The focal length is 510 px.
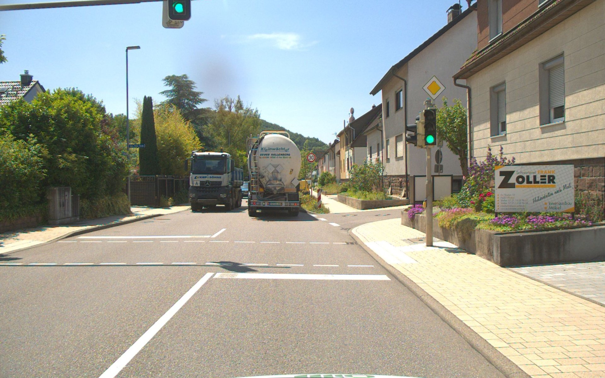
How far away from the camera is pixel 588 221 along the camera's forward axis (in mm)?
9750

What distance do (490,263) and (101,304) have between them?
6.78 meters

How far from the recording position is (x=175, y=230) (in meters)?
17.3

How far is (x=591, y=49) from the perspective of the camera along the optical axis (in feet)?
35.2

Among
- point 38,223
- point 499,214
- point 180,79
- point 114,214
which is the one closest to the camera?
point 499,214

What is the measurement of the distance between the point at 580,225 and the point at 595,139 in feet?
6.76

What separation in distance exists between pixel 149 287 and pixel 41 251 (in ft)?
19.5

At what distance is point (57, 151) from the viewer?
18.5 metres

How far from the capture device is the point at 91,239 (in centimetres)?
1466

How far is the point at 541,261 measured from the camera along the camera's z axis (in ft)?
30.8

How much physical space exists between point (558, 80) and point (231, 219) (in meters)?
14.5

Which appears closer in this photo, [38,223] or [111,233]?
[111,233]

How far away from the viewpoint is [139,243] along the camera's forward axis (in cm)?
1348

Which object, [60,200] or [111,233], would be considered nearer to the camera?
[111,233]

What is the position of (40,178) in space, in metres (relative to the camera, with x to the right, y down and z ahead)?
(-9.21, -0.25, 17.53)

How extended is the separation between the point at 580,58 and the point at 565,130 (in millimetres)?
1582

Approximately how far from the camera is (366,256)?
11.2 metres

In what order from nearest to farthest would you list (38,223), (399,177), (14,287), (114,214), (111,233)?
(14,287), (111,233), (38,223), (114,214), (399,177)

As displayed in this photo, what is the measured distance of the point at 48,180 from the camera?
18.1m

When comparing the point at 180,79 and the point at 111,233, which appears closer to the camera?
the point at 111,233

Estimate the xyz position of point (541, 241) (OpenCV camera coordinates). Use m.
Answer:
(4.33, 0.98, 9.39)

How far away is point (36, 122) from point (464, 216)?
49.5 ft

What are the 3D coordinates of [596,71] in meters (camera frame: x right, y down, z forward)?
(5.99, -2.26, 10.52)
